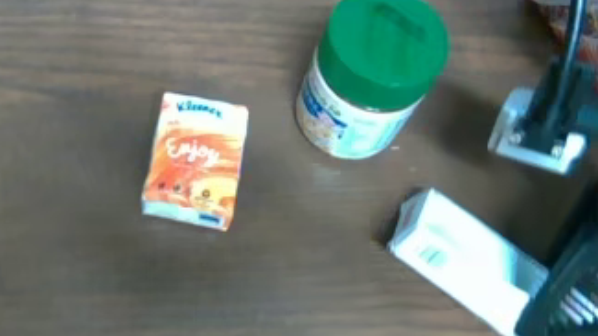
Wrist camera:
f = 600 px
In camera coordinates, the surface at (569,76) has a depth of 30.6cm.
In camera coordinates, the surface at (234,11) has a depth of 43.1cm.
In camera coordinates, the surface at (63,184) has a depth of 34.4cm.
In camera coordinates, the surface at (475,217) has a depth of 39.3cm.
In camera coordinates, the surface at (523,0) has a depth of 49.1cm.
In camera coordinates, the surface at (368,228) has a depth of 37.4cm.
